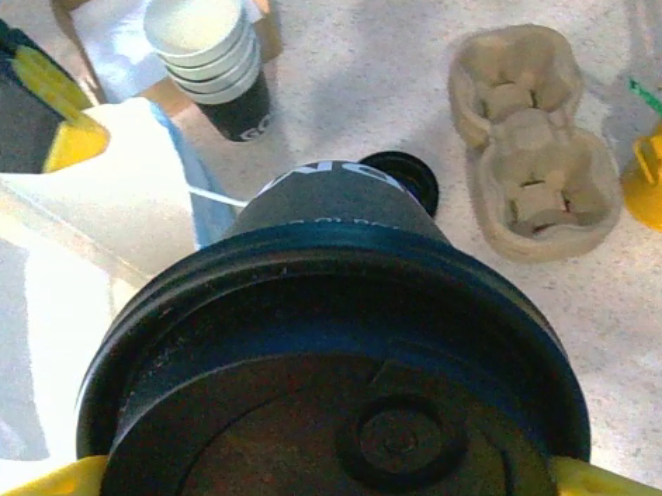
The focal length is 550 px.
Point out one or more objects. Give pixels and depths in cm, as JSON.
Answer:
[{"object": "takeout coffee", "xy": [335, 353], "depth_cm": 6.5}]

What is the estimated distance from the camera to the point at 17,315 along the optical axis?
1.079 ft

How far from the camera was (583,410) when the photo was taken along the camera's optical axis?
82 millimetres

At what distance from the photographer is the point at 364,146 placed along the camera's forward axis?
0.584 metres

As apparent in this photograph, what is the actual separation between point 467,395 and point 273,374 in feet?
0.079

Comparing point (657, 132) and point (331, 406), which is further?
point (657, 132)

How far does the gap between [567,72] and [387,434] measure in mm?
493

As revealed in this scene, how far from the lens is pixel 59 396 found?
33.4 cm

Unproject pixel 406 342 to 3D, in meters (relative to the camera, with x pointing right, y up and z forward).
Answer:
(0.009, -0.012, 0.068)

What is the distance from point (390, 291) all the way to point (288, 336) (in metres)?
0.017

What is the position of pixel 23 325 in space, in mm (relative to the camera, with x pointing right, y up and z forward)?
(-190, -48, 331)

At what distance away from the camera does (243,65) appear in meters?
0.495

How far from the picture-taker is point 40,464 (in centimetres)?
30.5

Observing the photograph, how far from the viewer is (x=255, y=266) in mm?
74

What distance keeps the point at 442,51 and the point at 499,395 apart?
60.0cm

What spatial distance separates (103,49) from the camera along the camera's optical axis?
2.225ft

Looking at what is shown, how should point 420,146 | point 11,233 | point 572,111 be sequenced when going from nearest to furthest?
point 11,233 < point 572,111 < point 420,146

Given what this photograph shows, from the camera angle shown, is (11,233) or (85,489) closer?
(85,489)
